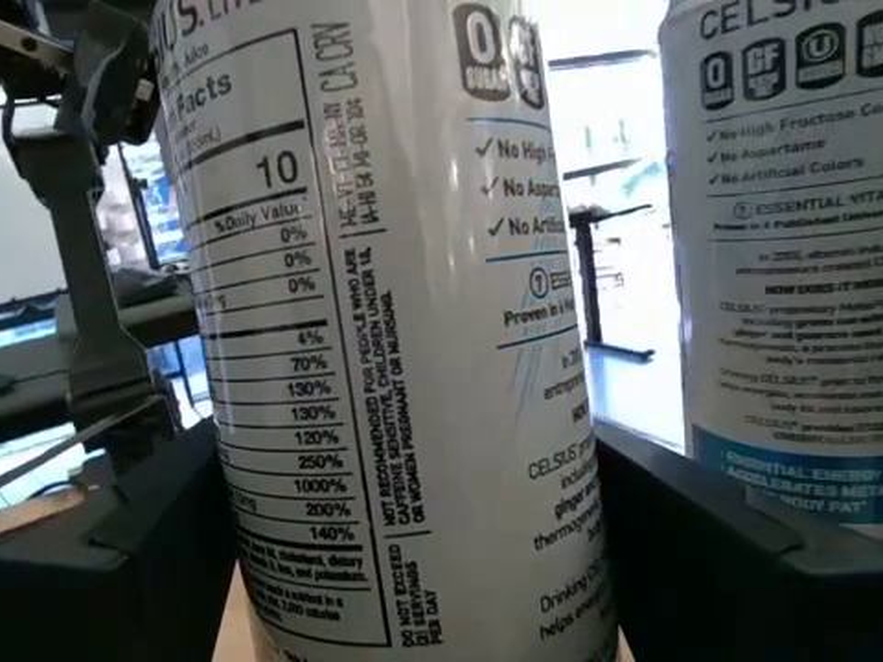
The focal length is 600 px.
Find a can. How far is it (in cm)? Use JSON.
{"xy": [390, 315], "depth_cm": 7.0}
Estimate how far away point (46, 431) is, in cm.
87.8
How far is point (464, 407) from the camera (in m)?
0.07
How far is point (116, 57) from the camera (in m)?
0.27
